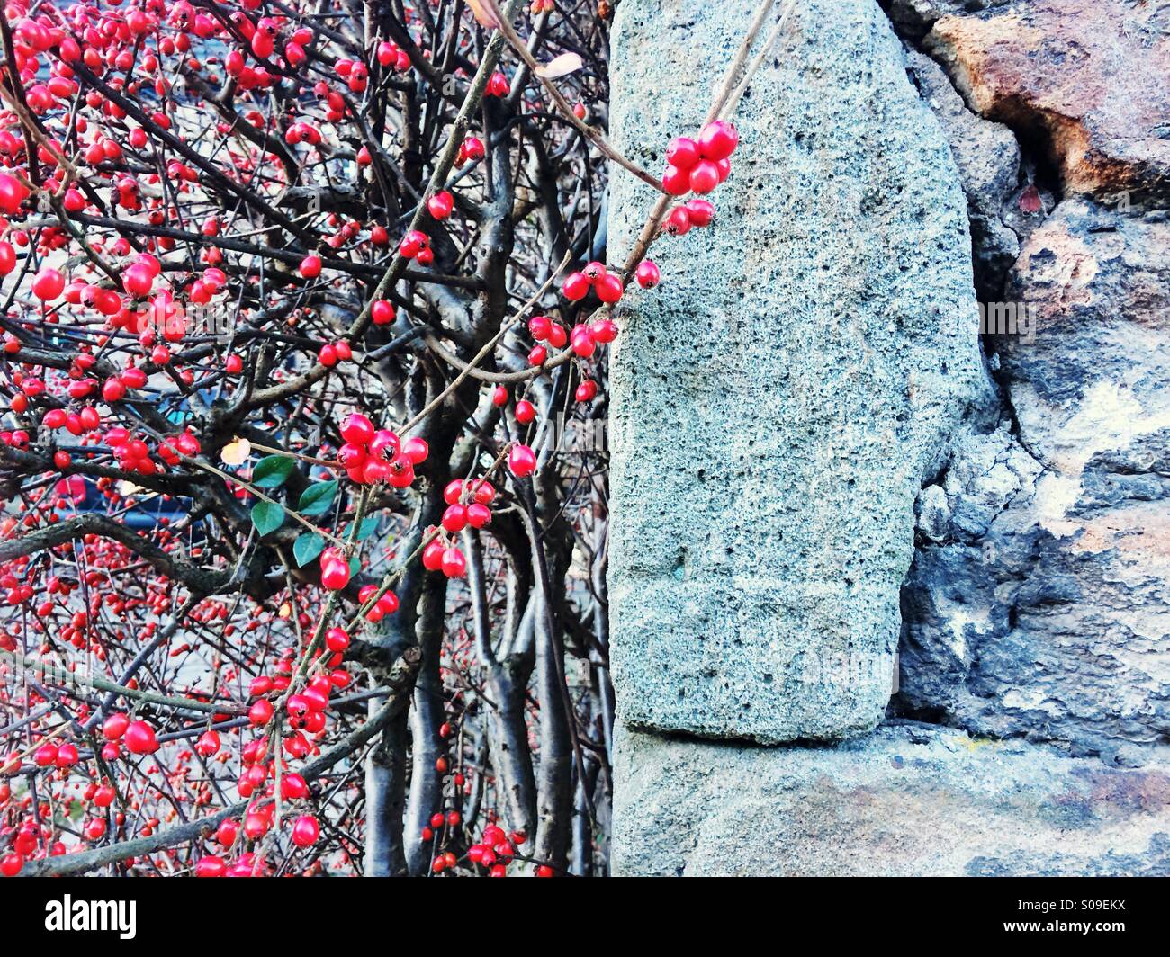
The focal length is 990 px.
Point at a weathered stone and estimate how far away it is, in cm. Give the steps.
Position in the image: (976, 172)
Endpoints: (929, 58), (1002, 291)
Size in the image = √((1002 - 929)² + (291 - 58)²) = 244 px
Actual size ≈ 6.3 cm
Distance from the camera = focal length · actual size / size in the image = 990 · 6.3 / 244 = 25.6 cm
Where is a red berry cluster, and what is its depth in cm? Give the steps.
Position in the image: (379, 453)
Endpoints: (342, 436), (420, 463)
Size in the image = √((420 - 342)² + (463 - 436)²) = 83 px
Actual size ≈ 2.0 cm
Distance from the camera = focal length · actual size / size in the image = 990 · 2.0 / 83 = 23.9 cm
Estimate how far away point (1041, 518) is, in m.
0.248
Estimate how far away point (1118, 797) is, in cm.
23.4
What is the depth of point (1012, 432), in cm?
25.4
